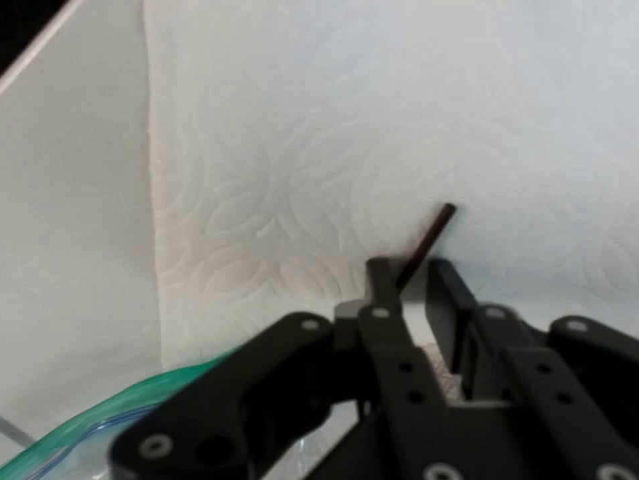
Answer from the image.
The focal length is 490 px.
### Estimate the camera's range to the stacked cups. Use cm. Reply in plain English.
The camera can't see the stacked cups from here.

### what is distance of the black straw to the camera
Use cm. Reply in plain English.
The camera is separated from the black straw by 16.2 cm.

### How far back from the lens is pixel 166,203? Use cm. Reply in plain English.
The depth of pixel 166,203 is 16.1 cm.

### how much further back is pixel 330,275 compared to pixel 521,351
Use cm. Reply in plain English.
The depth of pixel 330,275 minus the depth of pixel 521,351 comes out to 7.2 cm.

